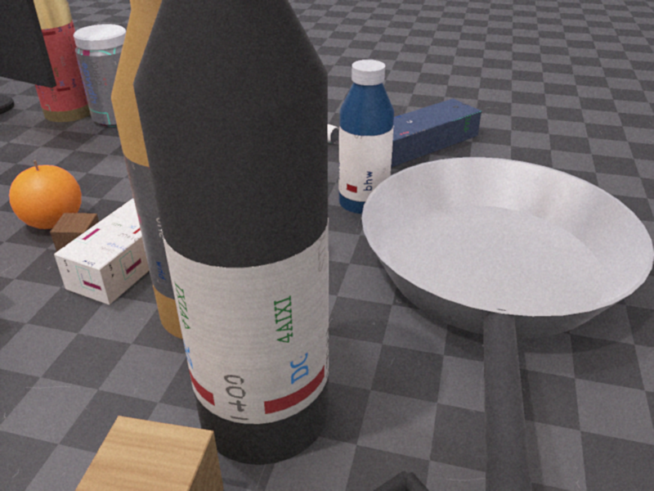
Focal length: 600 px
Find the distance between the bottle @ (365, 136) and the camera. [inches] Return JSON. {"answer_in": 22.0}
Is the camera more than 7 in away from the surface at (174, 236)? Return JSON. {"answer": true}
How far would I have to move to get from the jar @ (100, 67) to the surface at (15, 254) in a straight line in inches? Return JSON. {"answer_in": 11.4}
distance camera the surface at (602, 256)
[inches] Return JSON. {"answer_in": 21.0}
